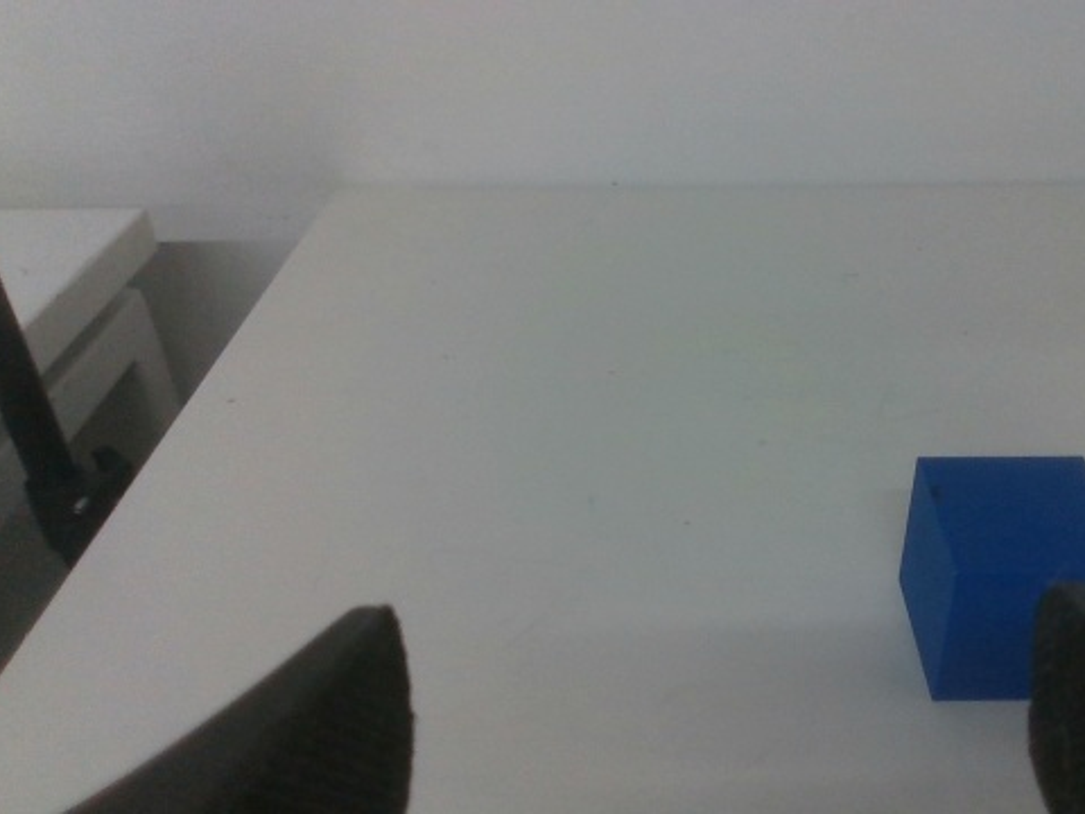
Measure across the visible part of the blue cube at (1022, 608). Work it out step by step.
True size ≈ 6.9 cm
Edges: (1022, 457), (1022, 699)
Apparent size = 699 - 457 = 242 px
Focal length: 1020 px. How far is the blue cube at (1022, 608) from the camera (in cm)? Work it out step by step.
Depth = focal length * true size / apparent size = 1020 * 6.9 / 242 = 29.1 cm
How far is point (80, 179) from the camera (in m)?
0.61
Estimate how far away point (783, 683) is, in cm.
29.8
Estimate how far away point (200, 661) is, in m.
0.31
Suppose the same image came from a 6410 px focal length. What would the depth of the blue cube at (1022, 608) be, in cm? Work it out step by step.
Depth = focal length * true size / apparent size = 6410 * 6.9 / 242 = 182.8 cm
